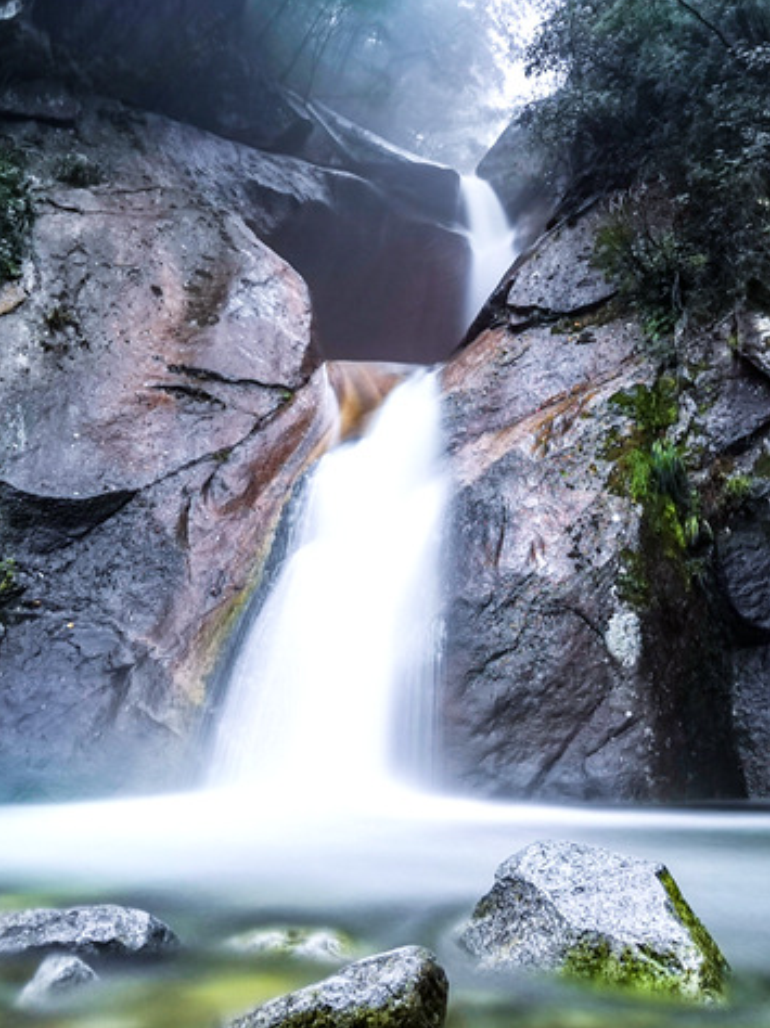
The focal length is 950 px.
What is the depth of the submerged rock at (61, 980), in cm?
312.7
